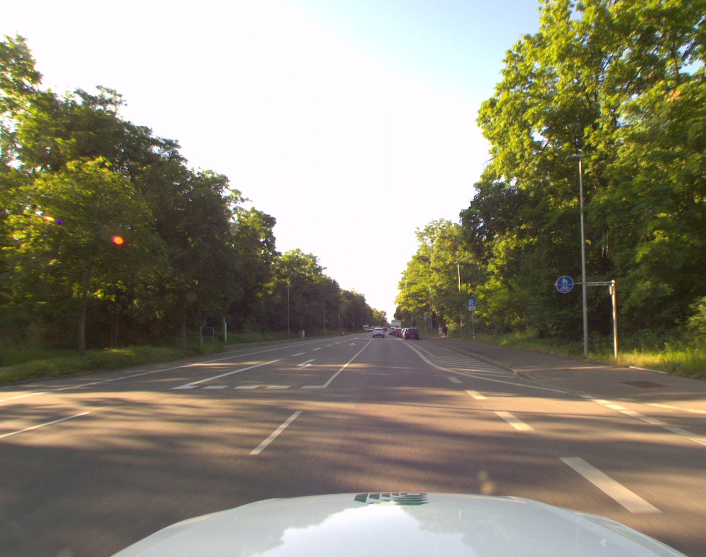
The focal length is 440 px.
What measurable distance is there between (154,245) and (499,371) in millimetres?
15381

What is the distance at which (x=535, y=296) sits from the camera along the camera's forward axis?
24.1 meters

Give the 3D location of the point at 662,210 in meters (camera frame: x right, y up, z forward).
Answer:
(11.36, 2.45, 15.73)

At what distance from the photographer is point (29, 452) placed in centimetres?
572

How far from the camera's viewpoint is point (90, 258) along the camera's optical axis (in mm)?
17827

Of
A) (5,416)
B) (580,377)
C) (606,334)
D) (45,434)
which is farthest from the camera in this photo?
(606,334)

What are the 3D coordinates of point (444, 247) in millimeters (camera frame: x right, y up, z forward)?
(13458, 4289, 64425)

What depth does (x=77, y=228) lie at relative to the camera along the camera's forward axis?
690 inches

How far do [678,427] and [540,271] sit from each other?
56.4ft

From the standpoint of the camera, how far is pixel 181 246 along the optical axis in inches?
1181

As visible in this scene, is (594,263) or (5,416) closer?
(5,416)

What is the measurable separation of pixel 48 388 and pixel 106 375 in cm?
408

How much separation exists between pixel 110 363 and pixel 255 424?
1579 centimetres

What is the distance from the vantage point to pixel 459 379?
12722mm

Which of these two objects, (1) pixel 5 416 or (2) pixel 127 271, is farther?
(2) pixel 127 271

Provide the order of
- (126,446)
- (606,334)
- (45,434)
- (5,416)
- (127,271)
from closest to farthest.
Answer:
1. (126,446)
2. (45,434)
3. (5,416)
4. (127,271)
5. (606,334)

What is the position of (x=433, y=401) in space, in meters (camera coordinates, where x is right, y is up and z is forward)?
(1.67, -2.50, 8.74)

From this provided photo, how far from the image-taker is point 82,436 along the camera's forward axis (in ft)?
21.2

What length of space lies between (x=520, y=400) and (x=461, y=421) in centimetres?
256

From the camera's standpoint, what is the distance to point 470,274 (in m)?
54.4

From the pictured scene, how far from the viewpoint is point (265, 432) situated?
6439 mm

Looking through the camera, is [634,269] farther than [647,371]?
Yes

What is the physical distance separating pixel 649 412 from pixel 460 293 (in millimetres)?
41903
